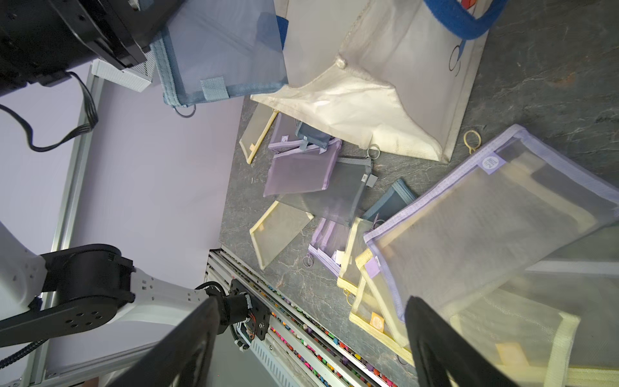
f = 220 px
Input: How far away does the point at (487, 134) sit from the point where this was shot? No need to be exact. Say it as you would aloud.
Output: Two hundred seventy-nine millimetres.
Input: What's the z-distance of the point at (199, 188) from the camera? No need to be exact. Say it as you would aloud.
Output: Seven hundred fifty-four millimetres.
Input: Is the point at (309, 143) in front of the point at (57, 266), as seen from the camera? Reply YES or NO.
Output: NO.
Input: the camera and the point at (390, 89) less than 100 millimetres apart? Reply YES or NO.
Output: NO.
Input: Could you estimate how far the point at (241, 212) is from the camera? No need to be exact. Say it as you would aloud.
Output: Six hundred eighty-nine millimetres.
